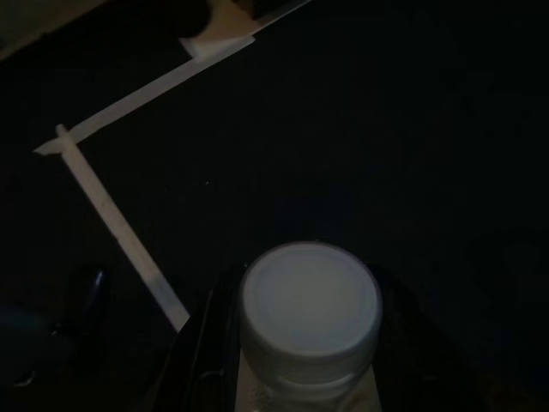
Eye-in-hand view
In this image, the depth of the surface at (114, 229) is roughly 550 millimeters.
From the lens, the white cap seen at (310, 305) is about 76 millimeters away.
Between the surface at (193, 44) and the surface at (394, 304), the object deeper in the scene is the surface at (193, 44).
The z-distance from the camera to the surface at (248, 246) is 556 millimeters.
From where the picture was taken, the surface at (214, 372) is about 63 millimeters away.
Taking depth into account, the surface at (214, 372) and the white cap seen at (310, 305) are 24 millimeters apart.
